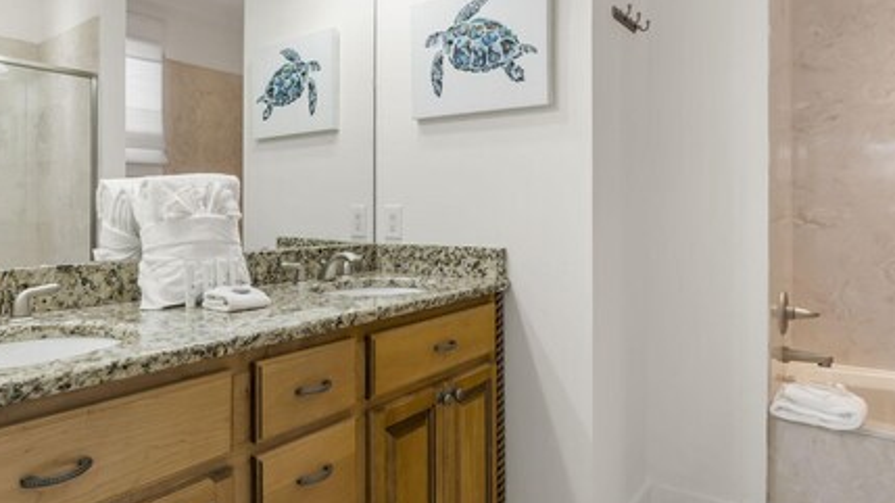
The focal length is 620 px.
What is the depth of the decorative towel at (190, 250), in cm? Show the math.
Opposite edges: (182, 174), (182, 306)
Actual span: about 33.3 cm
Apparent span = 306 - 174 = 132 px
Distance = focal length * actual span / apparent span = 620 * 33.3 / 132 = 156.4 cm
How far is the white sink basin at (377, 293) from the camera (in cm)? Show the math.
Opposite edges: (333, 292), (423, 292)
Actual span: about 27.4 cm
Apparent span = 423 - 333 = 90 px
Distance = focal length * actual span / apparent span = 620 * 27.4 / 90 = 188.8 cm
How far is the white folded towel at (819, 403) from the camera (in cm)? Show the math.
Opposite edges: (773, 395), (868, 414)
Actual span: about 31.2 cm
Apparent span = sqrt((868 - 773)^2 + (414 - 395)^2) = 97 px
Distance = focal length * actual span / apparent span = 620 * 31.2 / 97 = 199.4 cm
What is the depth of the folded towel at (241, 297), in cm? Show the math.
Opposite edges: (201, 303), (271, 299)
Actual span: about 16.4 cm
Apparent span = sqrt((271 - 201)^2 + (303 - 299)^2) = 70 px
Distance = focal length * actual span / apparent span = 620 * 16.4 / 70 = 145.3 cm
